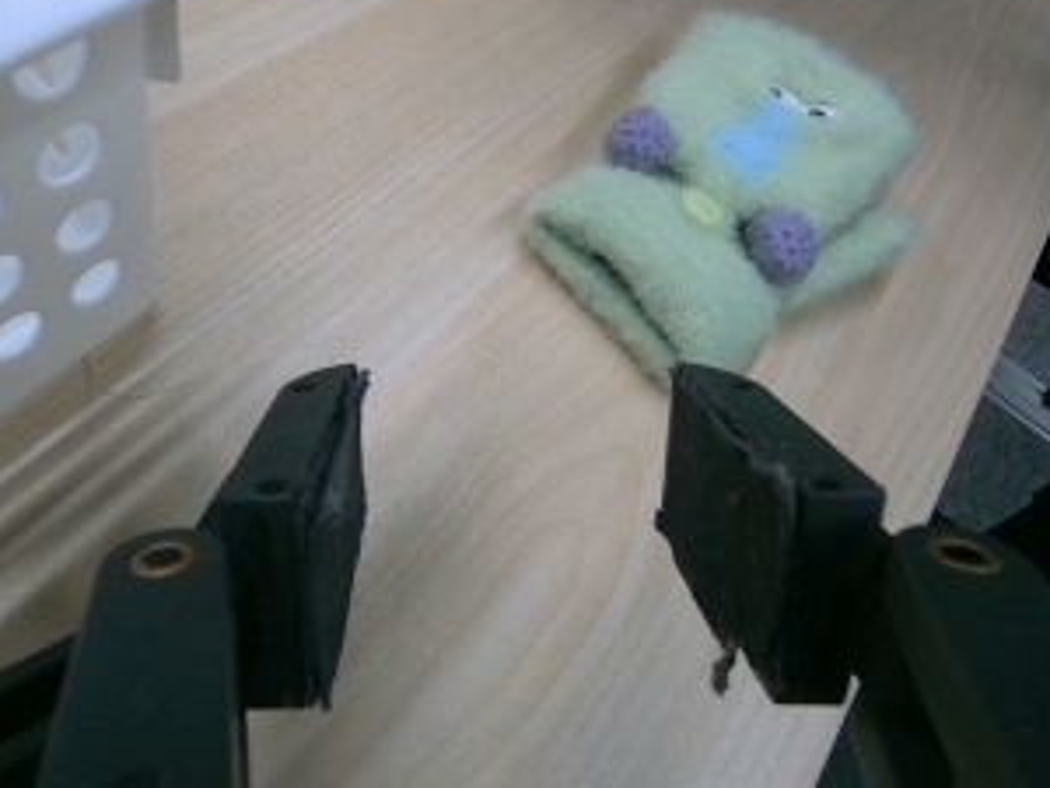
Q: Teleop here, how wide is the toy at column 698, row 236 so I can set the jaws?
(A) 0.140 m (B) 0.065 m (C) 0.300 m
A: B
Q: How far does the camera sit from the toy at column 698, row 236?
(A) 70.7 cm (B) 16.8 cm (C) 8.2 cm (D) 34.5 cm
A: B
